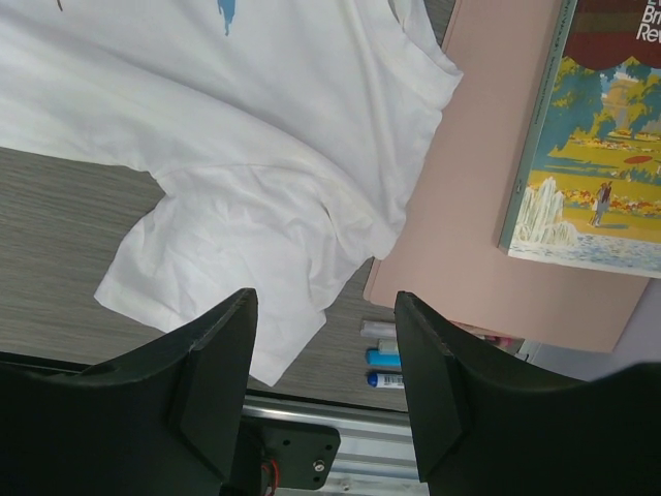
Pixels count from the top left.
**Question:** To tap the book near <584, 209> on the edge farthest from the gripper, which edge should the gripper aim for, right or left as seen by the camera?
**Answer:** Right

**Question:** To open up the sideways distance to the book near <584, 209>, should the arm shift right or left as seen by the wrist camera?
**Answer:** Left

